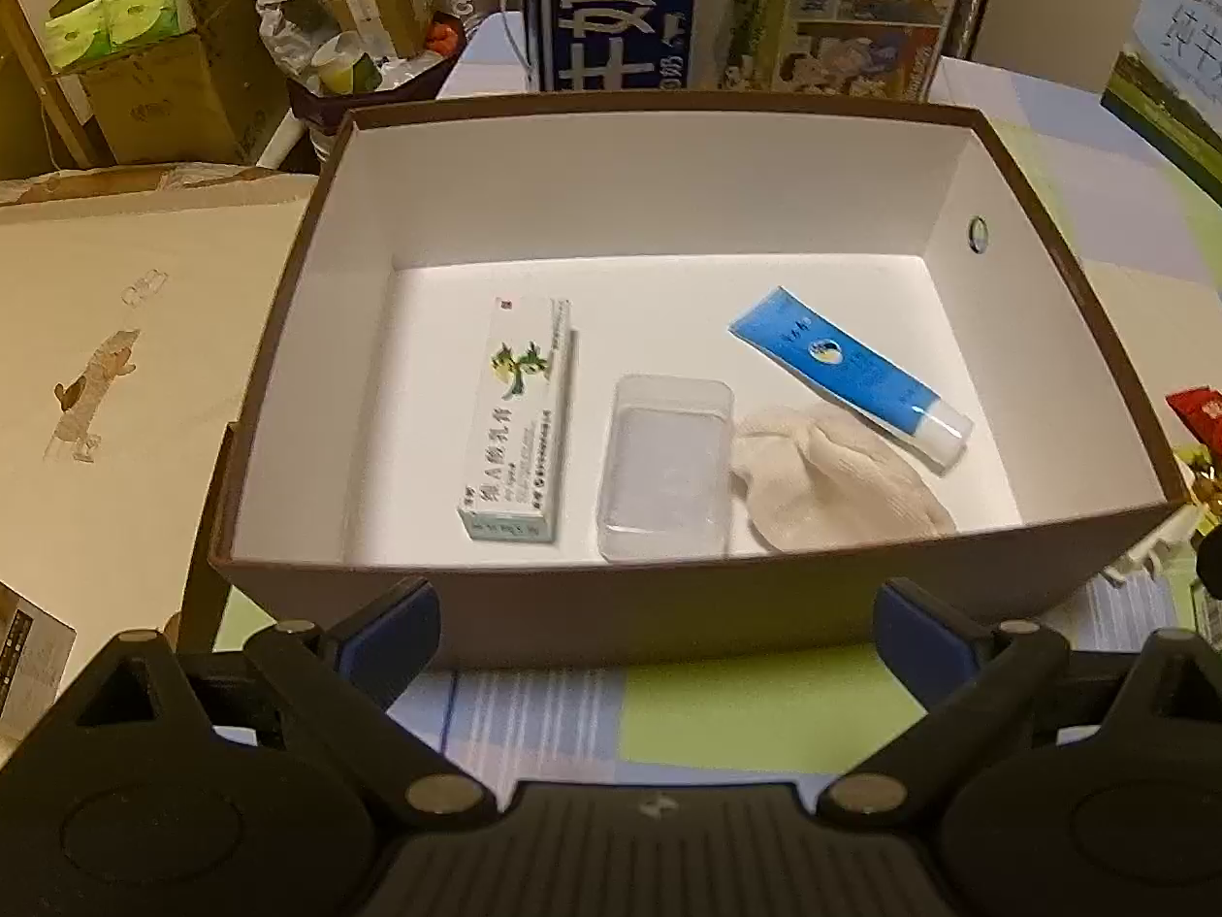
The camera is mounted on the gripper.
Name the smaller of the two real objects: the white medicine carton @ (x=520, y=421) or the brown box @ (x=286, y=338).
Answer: the white medicine carton
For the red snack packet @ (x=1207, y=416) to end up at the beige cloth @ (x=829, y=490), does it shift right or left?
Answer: left
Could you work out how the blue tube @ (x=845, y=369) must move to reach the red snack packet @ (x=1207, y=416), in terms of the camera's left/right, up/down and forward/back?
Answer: right by 0.245 m, down by 0.026 m, back by 0.018 m
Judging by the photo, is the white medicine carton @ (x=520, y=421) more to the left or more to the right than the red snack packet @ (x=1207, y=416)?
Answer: left
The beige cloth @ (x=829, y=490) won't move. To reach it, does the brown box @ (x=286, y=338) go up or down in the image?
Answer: down
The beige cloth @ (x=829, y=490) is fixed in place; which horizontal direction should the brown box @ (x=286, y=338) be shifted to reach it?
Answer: right
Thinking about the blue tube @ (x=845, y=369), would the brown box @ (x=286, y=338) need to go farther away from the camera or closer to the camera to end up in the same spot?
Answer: farther
